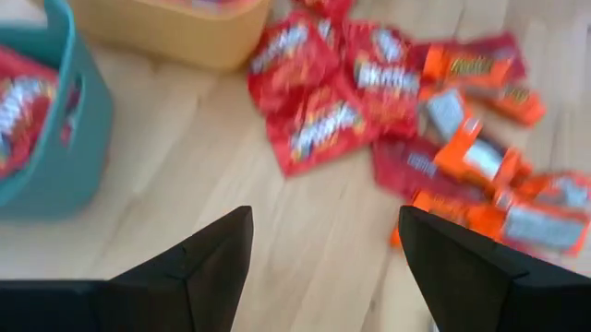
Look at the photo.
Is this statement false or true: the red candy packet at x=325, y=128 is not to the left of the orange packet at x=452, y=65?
false
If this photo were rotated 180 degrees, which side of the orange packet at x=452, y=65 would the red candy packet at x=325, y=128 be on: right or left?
right
